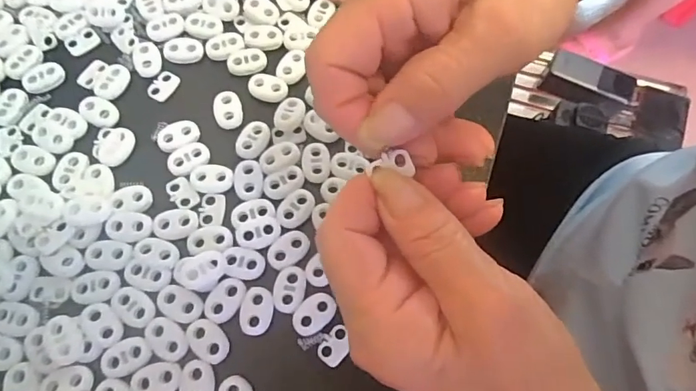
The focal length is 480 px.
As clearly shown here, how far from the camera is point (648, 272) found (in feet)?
0.86

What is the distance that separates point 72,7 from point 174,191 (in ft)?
0.45

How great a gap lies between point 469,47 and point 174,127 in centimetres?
17.0

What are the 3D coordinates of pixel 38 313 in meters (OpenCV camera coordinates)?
(-0.148, 0.056, 0.229)

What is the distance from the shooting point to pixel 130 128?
10.52 inches

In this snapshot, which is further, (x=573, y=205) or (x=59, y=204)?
(x=573, y=205)

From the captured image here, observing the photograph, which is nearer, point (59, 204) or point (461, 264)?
point (461, 264)

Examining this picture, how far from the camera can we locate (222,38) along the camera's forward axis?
28.3 cm

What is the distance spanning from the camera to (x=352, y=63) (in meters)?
0.17

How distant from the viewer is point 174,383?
21.9cm

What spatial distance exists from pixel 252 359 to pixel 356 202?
0.10 m

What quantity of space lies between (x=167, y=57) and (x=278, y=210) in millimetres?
117

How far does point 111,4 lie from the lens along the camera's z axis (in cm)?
28.7

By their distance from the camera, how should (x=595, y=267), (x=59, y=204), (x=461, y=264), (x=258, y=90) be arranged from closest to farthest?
(x=461, y=264) < (x=59, y=204) < (x=258, y=90) < (x=595, y=267)

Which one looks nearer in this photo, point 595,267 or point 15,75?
point 15,75

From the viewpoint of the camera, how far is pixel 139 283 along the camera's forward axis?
234 mm

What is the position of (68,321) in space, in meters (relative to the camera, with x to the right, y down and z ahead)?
(-0.130, 0.058, 0.222)

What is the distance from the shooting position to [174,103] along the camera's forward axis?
272 mm

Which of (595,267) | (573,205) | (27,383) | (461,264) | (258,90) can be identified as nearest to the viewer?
(461,264)

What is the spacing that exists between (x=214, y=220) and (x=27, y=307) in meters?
0.10

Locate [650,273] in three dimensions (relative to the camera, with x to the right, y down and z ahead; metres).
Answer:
(0.165, 0.042, 0.262)

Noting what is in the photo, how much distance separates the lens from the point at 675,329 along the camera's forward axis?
235 mm

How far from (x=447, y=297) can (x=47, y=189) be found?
0.686 ft
